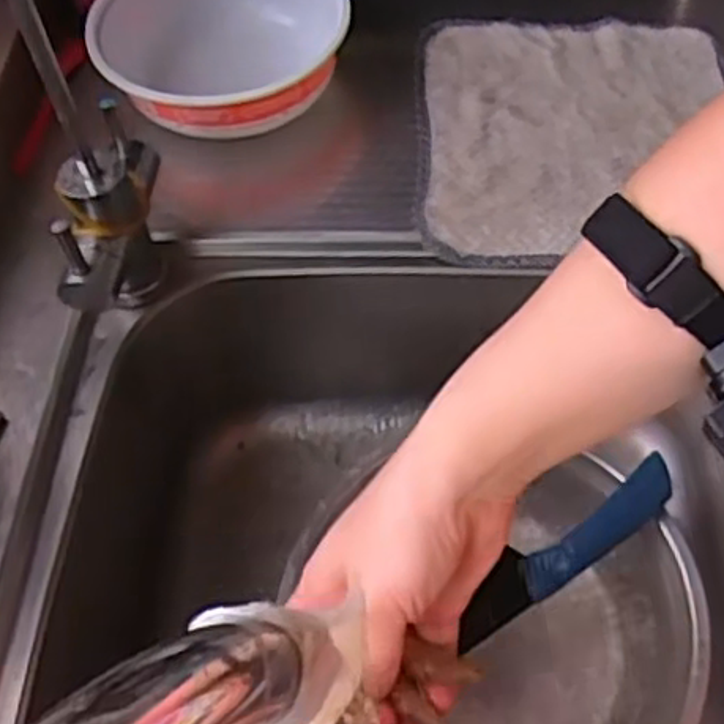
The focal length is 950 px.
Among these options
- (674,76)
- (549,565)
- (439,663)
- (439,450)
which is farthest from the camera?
(674,76)

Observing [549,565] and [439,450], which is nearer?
[439,450]

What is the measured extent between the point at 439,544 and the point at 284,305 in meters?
0.287

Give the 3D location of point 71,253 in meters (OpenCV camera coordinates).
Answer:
(-0.153, -0.059, 0.519)

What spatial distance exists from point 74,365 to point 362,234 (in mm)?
189

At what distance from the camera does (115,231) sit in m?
0.543

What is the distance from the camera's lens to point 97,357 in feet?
1.922

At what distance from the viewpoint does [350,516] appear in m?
0.405

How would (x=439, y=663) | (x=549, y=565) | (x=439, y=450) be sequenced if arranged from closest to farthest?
(x=439, y=450) → (x=439, y=663) → (x=549, y=565)

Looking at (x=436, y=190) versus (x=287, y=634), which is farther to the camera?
(x=436, y=190)

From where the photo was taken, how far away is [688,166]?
0.340 m

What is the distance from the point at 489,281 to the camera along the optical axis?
0.614m

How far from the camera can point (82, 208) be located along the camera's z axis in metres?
0.527

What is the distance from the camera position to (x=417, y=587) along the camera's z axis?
38.8 cm

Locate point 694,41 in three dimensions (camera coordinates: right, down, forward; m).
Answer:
(0.255, -0.245, 0.686)

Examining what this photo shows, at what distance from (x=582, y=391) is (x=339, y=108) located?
417 mm

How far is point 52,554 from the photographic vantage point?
0.547 metres

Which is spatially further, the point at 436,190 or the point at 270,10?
the point at 270,10

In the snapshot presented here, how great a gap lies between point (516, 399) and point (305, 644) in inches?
6.51

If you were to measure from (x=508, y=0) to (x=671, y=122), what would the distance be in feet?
0.788

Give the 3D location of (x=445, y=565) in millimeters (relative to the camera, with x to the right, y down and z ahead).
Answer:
(34, 79, 391)

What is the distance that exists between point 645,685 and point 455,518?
0.990 feet

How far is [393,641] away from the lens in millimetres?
403
